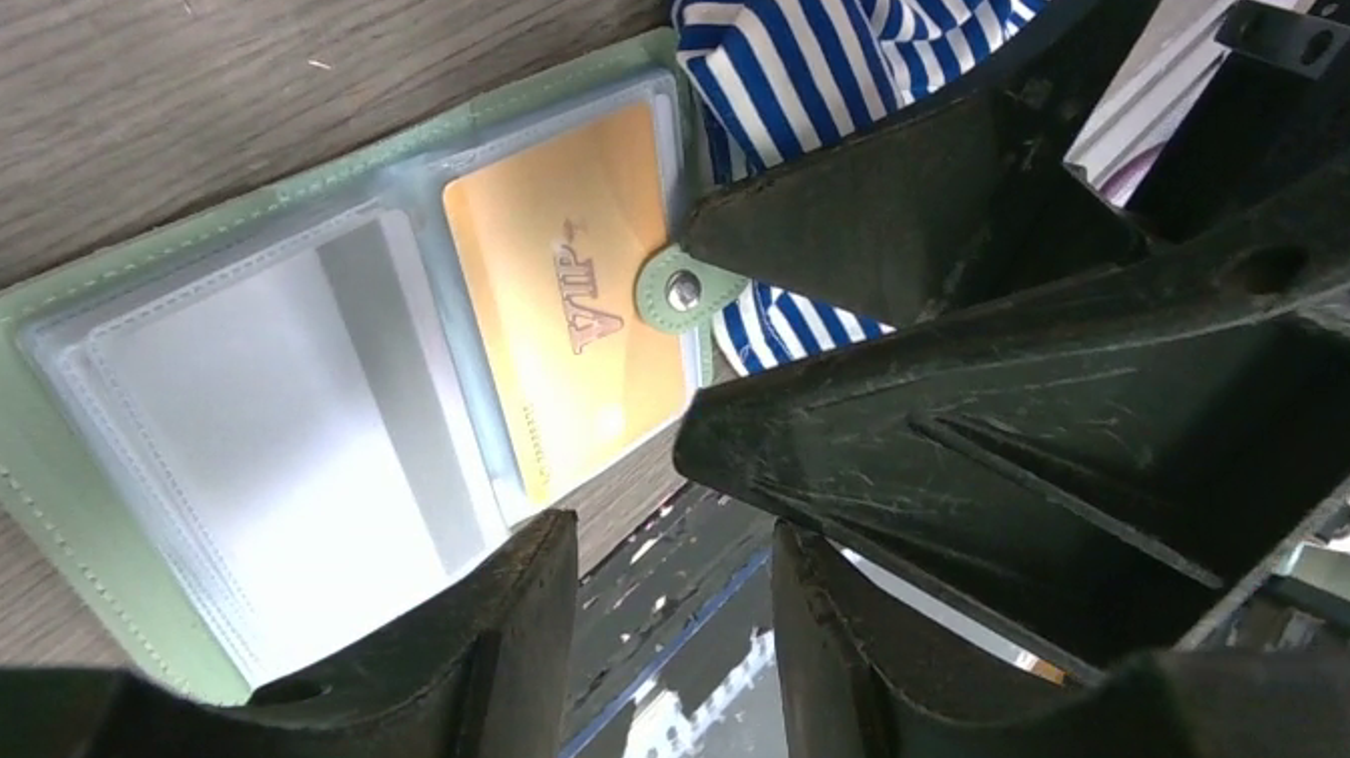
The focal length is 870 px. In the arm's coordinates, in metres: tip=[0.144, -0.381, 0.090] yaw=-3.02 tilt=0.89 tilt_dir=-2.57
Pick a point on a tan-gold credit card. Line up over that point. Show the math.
Tan-gold credit card: at (558, 219)
Spot straight below the gripper: (463, 414)
Gap right in the image ~ 0.029 m
Gap up in the image ~ 0.037 m
Image right, in the arm's axes = (cos(yaw), sin(yaw)) = (cos(-3.02), sin(-3.02)) = (-0.993, -0.121)
Image up, in the arm's axes = (-sin(yaw), cos(yaw)) = (0.121, -0.993)
Move = gap right * image right + gap up * image up = 0.029 * (-0.993, -0.121) + 0.037 * (0.121, -0.993) = (-0.024, -0.040) m
Target = tip + move = (0.144, -0.381) + (-0.024, -0.040) = (0.120, -0.421) m
Distance to move = sqrt((-0.024)**2 + (-0.040)**2) = 0.047 m
Lined up before the move (within 0.02 m)? 0.047 >= 0.02, so no
